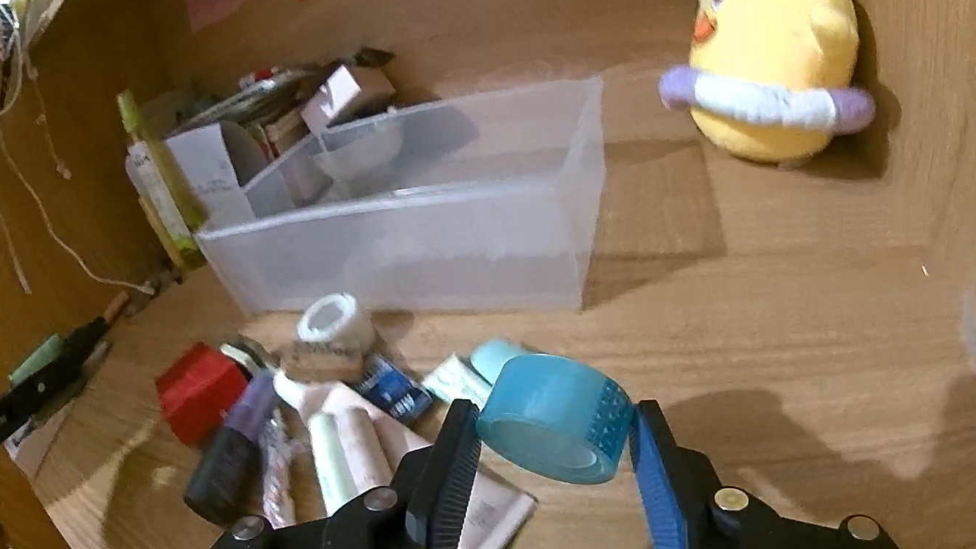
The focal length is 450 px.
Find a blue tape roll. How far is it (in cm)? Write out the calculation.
Location: (553, 416)
Edges: (491, 393), (625, 443)
Span in pixels = √((625 - 491)² + (443 - 393)²) = 143 px
Real span ≈ 3.5 cm
Depth = focal length × real span / span in pixels = 450 × 3.5 / 143 = 11.0 cm
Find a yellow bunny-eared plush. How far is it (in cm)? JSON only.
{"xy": [777, 18], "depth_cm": 21.1}
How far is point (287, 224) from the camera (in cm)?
21.4
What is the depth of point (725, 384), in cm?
17.5
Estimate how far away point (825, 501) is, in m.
0.13
